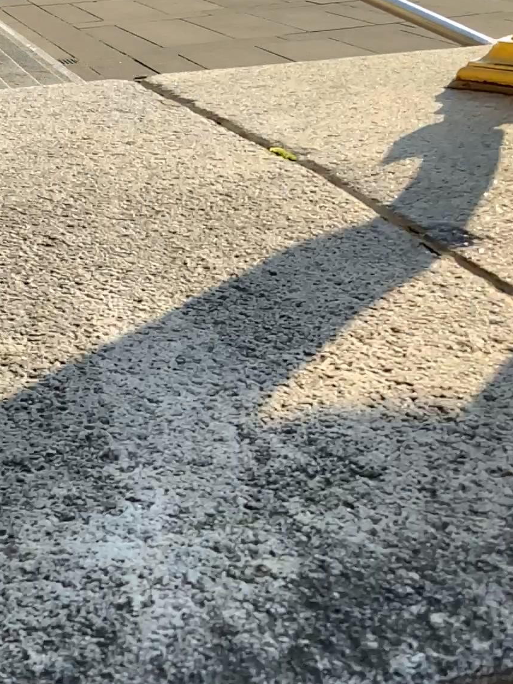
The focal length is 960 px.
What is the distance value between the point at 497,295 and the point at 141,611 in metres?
0.46

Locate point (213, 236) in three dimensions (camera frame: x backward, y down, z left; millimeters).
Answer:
(-905, -98, 41)

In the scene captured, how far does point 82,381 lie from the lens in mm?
661

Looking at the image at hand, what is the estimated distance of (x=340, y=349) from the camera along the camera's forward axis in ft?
2.33

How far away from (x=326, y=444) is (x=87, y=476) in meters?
0.15

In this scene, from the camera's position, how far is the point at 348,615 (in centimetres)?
47

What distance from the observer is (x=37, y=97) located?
153cm

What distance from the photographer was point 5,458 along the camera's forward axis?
58 centimetres

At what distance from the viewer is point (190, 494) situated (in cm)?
55

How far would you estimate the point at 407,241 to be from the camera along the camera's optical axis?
91cm

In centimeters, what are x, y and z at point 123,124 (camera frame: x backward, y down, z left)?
(-133, -30, 18)

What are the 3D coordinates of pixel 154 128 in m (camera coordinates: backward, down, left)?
(-1.30, -0.29, 0.14)

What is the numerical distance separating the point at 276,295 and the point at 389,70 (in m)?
1.04

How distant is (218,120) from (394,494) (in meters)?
0.92

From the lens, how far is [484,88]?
1.52 metres

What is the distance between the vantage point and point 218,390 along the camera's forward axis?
66 cm
